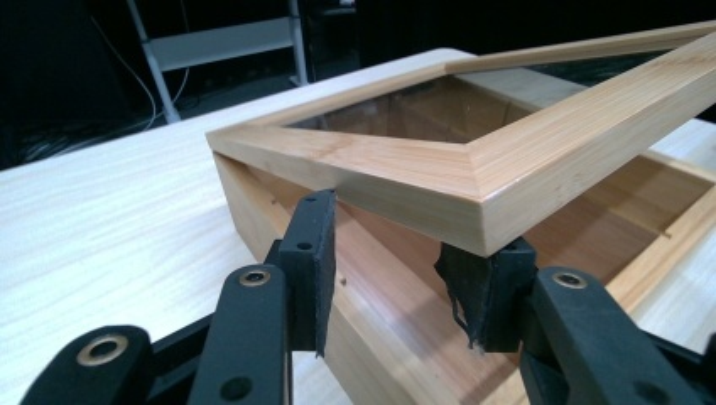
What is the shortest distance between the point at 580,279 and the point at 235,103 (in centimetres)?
218.1

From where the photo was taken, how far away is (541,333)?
0.224 feet

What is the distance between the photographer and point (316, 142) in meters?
0.157

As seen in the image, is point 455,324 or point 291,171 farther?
point 455,324

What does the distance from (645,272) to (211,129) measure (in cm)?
43.3

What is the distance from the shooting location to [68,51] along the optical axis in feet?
5.004

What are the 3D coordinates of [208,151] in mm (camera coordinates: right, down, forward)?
(-165, -57, 402)

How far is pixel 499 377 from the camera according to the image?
7.66 inches

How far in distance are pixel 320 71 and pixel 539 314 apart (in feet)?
8.264

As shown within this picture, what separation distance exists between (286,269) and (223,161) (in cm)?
19.2

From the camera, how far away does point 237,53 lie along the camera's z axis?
191.8 cm

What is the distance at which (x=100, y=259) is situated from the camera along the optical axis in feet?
0.911

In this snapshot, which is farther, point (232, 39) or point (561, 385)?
point (232, 39)

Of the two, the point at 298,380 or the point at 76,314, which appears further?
the point at 76,314

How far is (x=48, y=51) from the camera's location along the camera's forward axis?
152.1 centimetres

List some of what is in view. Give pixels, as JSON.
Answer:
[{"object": "lid", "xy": [542, 142]}]

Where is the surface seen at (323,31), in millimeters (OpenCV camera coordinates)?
(-225, -1109, 2358)

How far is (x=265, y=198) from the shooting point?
210 millimetres
